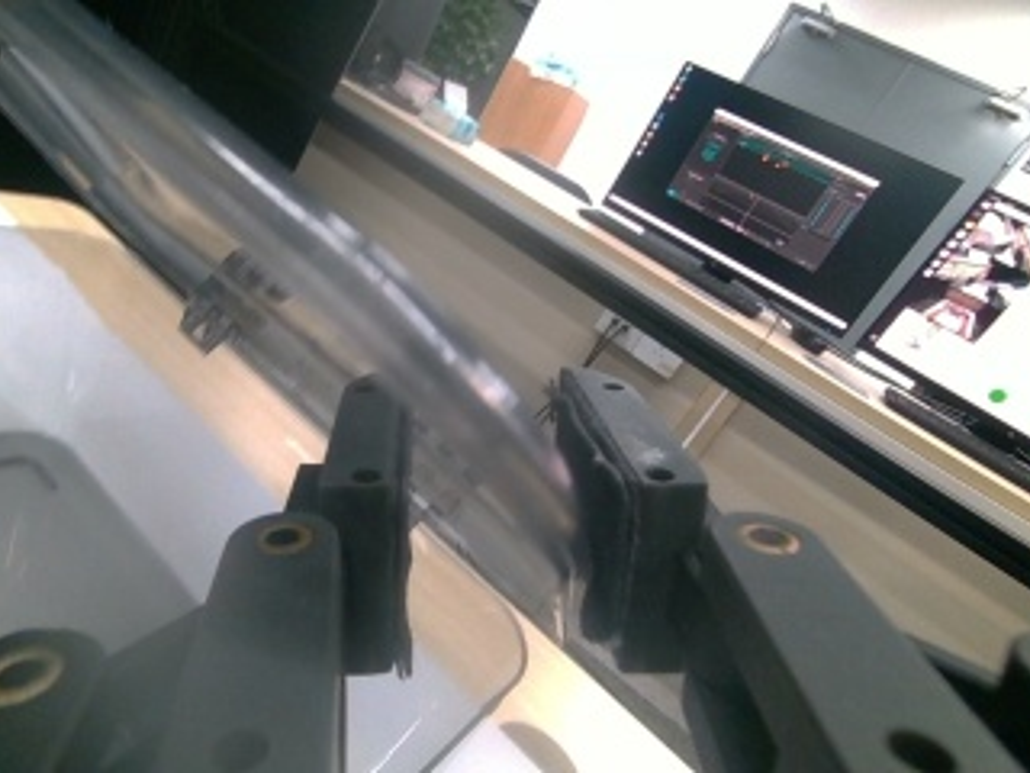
How long is the monitor near (799, 204) at its longest point? around 0.59 metres
